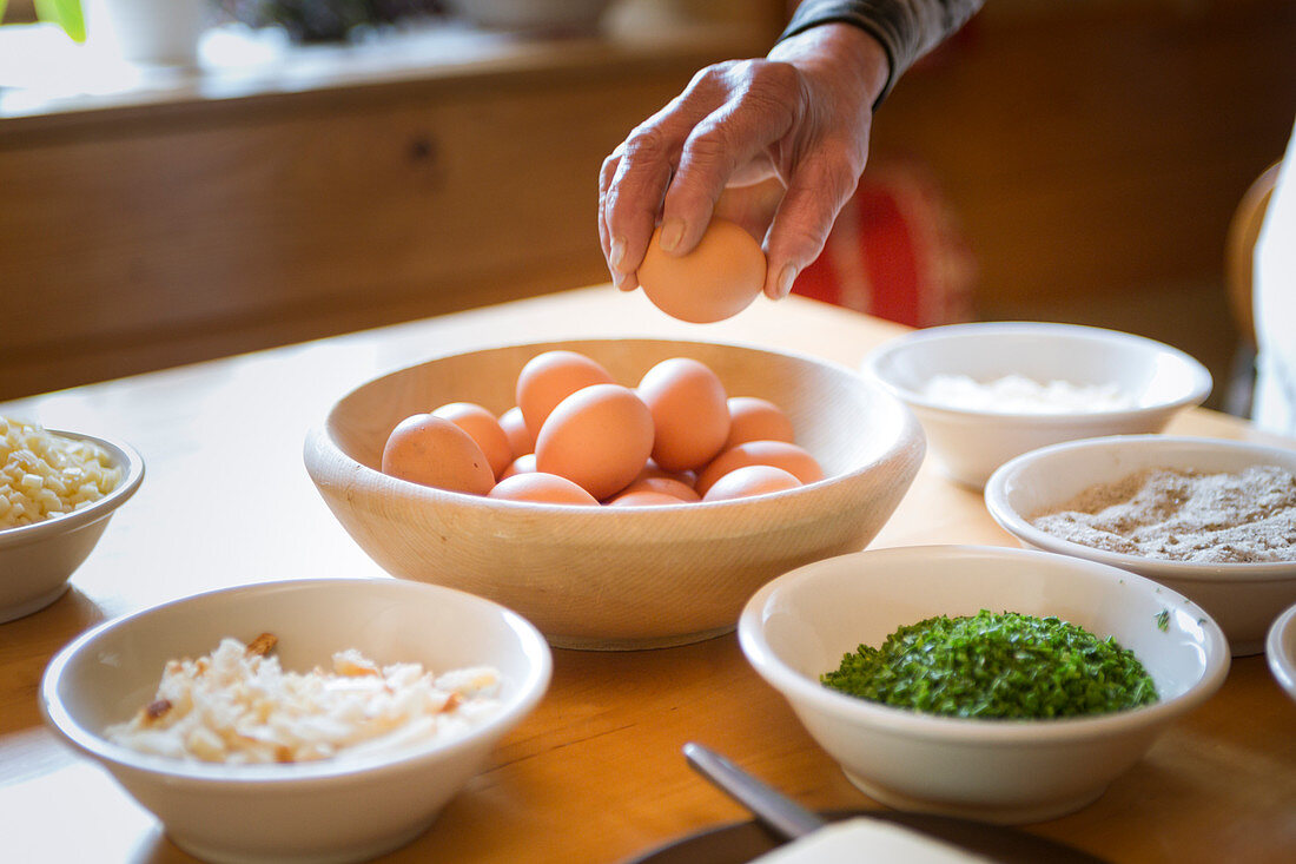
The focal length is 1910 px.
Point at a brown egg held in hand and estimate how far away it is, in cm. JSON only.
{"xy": [705, 275], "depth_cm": 88.5}
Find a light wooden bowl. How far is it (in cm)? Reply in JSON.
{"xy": [621, 546], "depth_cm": 74.8}
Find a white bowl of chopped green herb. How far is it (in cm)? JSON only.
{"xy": [980, 745], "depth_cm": 66.3}
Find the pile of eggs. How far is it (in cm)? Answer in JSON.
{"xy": [604, 440], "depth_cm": 83.8}
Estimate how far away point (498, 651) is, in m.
0.724
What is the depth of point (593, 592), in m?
0.768
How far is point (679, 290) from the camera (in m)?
0.889
